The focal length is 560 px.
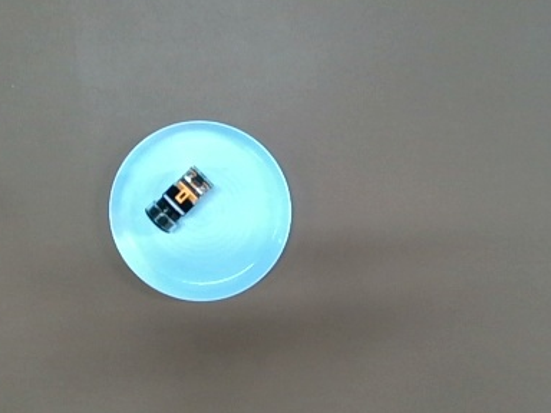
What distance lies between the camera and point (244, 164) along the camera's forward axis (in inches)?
22.51

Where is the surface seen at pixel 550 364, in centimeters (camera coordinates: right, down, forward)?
(30.8, 17.9, 63.4)

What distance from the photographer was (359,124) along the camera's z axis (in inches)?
22.86

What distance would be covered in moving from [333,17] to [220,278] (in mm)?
288

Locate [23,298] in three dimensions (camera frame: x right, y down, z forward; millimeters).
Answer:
(-271, 100, 575)

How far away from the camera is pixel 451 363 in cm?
62.5

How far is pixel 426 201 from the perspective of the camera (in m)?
0.598

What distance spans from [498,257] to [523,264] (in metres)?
0.029

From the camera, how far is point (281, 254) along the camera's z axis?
0.591m

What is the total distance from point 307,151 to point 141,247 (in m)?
0.200

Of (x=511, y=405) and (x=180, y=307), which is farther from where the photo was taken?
(x=511, y=405)

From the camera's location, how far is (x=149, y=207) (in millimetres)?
548

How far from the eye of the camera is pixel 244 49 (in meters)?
0.562

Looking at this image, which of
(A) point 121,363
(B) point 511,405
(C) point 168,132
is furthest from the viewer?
(B) point 511,405

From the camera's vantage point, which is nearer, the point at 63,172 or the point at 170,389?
the point at 63,172

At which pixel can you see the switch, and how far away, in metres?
(180, 198), 0.538 metres

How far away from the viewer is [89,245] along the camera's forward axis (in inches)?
22.59

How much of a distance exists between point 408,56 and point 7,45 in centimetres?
40.0
